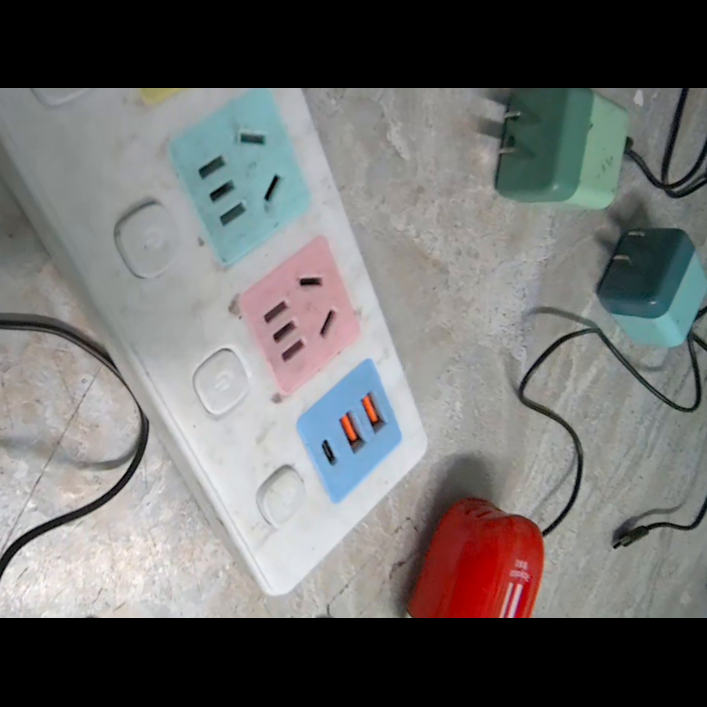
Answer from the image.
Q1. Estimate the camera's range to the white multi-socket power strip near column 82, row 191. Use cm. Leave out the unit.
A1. 11.2

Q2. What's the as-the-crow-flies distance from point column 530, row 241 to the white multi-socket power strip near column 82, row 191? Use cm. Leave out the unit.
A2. 21.5

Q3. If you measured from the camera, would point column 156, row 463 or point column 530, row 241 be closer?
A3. point column 156, row 463

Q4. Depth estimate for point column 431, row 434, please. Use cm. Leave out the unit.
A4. 25.7

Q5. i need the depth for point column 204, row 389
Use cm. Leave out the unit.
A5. 14.2

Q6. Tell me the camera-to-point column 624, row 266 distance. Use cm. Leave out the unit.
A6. 31.4

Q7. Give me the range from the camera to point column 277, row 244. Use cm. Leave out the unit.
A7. 15.0

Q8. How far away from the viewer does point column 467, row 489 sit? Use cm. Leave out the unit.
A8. 28.0

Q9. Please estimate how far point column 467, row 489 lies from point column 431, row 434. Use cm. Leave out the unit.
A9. 3.9

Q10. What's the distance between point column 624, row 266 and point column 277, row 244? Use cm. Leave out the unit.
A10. 22.3

